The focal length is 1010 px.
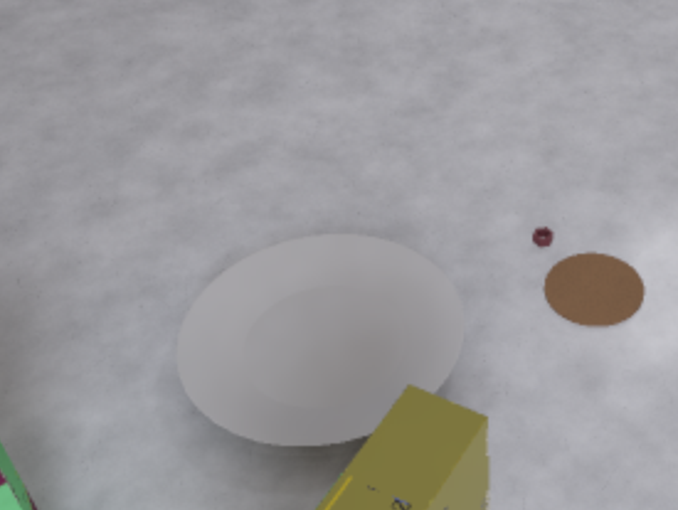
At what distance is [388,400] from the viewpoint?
90.2cm

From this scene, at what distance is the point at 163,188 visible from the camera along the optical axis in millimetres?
1176

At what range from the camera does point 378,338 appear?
3.172 ft

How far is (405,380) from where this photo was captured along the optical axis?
91.8cm

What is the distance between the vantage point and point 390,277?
1.01 meters

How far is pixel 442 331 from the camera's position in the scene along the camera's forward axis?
94.7 cm

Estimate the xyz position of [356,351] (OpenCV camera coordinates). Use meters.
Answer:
(0.017, 0.090, 0.959)

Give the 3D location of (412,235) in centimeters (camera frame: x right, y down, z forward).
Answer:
(7.8, -2.0, 107.4)

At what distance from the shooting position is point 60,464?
912 millimetres

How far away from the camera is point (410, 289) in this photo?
1.00 m

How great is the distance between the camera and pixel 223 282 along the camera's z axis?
40.23 inches

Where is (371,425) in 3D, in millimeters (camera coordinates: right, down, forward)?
(28, 145, 874)
